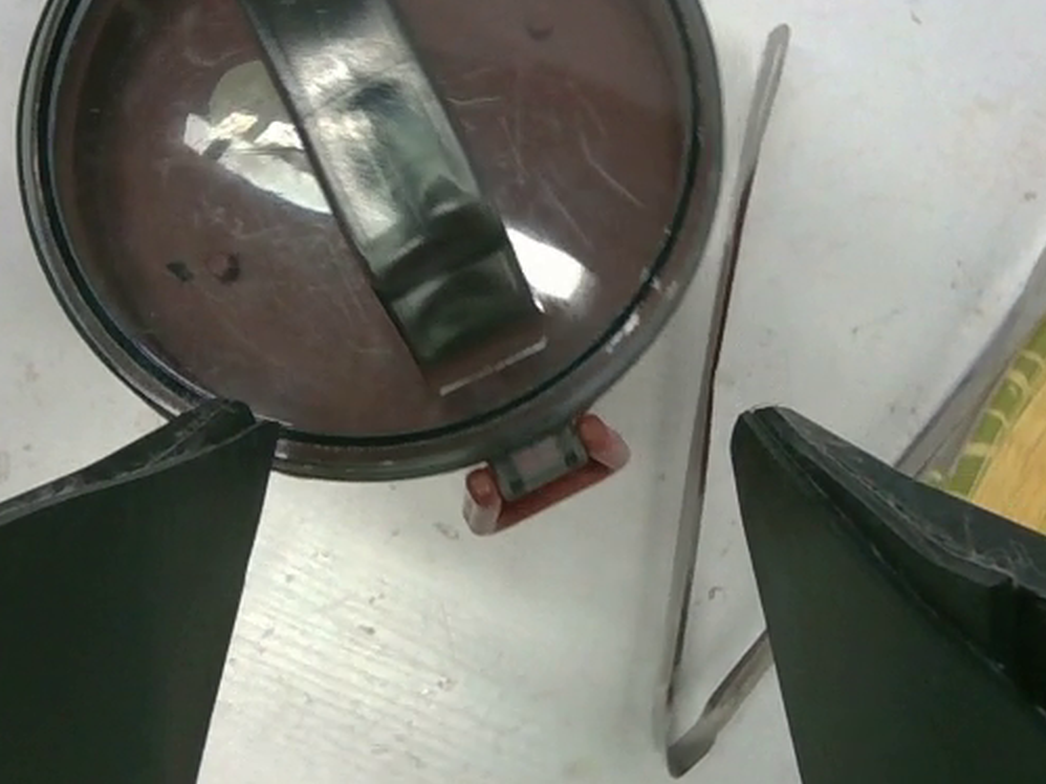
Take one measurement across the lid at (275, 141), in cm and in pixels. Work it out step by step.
True size: about 13.9 cm
Endpoints: (22, 141), (717, 141)
Size in pixels = 717 - 22 = 695 px
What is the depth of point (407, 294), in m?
0.149
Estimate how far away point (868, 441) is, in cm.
34.7
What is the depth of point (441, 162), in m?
0.145
